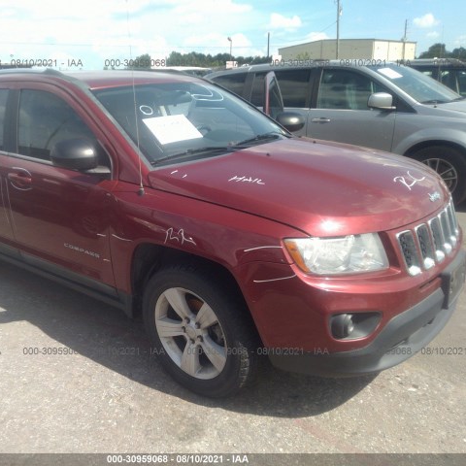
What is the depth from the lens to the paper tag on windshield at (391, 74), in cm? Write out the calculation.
Edge pixels: (377, 70), (402, 77)
Physical size parallel to the image plane ≈ 34.0 cm
Size in the image = √((402 - 377)² + (77 - 70)²) = 26 px
Focal length ≈ 510 px
Depth = focal length × physical size / size in the image = 510 × 34.0 / 26 = 666.9 cm
